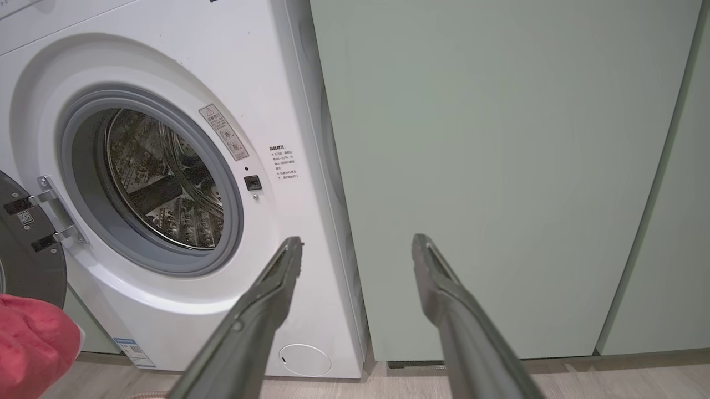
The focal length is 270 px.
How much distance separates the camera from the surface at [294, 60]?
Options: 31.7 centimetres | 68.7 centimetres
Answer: 31.7 centimetres
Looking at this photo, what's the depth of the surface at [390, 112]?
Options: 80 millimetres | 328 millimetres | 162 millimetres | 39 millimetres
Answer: 328 millimetres
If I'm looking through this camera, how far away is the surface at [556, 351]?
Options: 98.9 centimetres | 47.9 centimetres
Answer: 47.9 centimetres
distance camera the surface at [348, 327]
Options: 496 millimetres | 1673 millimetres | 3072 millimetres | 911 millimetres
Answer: 496 millimetres
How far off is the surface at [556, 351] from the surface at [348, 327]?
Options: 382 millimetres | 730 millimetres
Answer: 382 millimetres
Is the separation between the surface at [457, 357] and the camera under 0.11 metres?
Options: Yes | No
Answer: Yes
